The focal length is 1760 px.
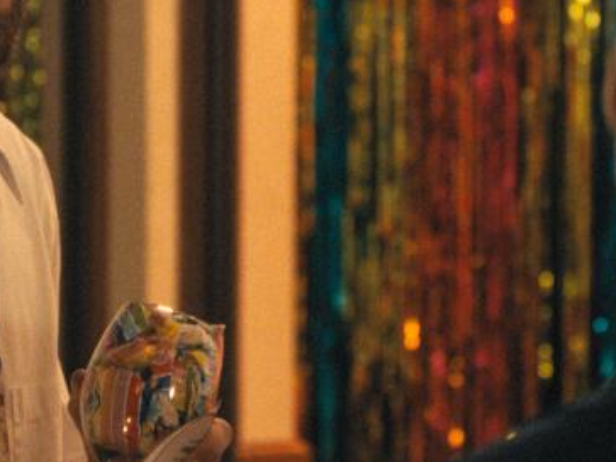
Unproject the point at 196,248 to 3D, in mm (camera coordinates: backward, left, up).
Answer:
(-2936, 186, -29)

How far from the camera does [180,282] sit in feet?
9.62

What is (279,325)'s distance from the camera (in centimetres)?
296

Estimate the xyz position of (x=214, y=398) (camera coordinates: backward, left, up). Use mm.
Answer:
(-1463, 77, -138)

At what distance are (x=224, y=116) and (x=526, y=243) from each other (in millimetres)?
641

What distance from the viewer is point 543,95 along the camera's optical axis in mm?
3184

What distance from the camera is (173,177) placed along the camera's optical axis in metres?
2.90

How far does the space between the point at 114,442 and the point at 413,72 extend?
173cm

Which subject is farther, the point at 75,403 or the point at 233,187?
the point at 233,187

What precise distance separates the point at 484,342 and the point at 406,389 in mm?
179

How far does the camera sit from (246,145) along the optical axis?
115 inches

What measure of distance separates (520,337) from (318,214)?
464 millimetres

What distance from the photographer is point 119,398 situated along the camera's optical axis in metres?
1.42

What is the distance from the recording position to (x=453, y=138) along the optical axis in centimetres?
311

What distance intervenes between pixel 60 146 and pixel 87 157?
0.05 meters

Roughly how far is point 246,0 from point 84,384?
4.99 ft

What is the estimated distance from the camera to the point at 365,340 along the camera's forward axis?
3.05 m

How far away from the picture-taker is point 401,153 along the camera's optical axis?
10.0 ft

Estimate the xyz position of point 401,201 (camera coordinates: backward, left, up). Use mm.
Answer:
(-3062, -162, 52)

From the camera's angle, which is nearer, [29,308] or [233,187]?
[29,308]
